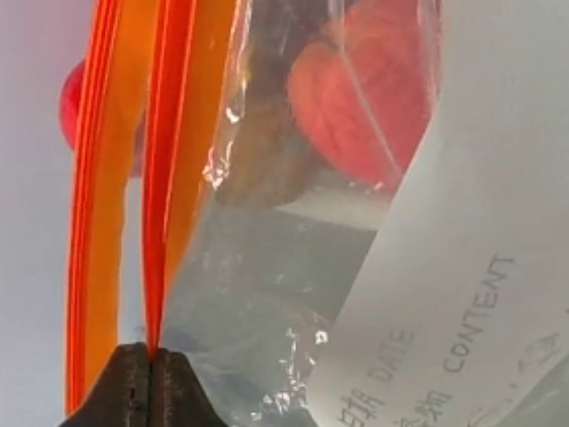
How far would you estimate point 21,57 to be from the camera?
848 mm

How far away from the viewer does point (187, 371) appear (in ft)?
0.399

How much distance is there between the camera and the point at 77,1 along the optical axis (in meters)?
0.866

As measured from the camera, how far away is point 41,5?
849 millimetres
